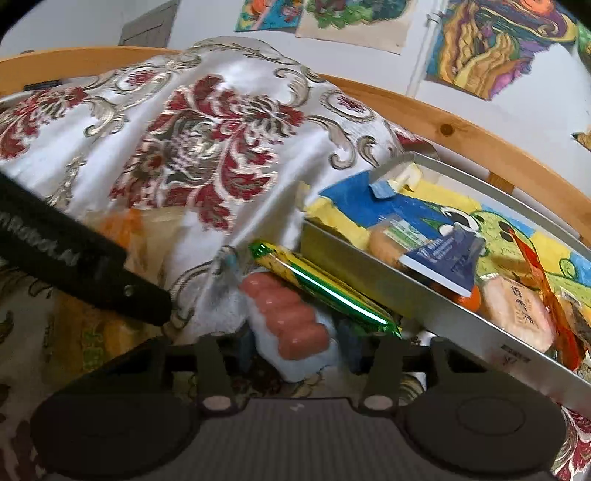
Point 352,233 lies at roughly 8.2 inches from the camera.
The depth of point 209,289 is 6.4 inches.
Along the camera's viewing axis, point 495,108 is 12.4 inches out.
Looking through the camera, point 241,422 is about 1.9 inches away.
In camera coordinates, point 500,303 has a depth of 5.8 inches.
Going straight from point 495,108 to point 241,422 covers 20.2 inches.
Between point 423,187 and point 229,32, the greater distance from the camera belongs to point 229,32.
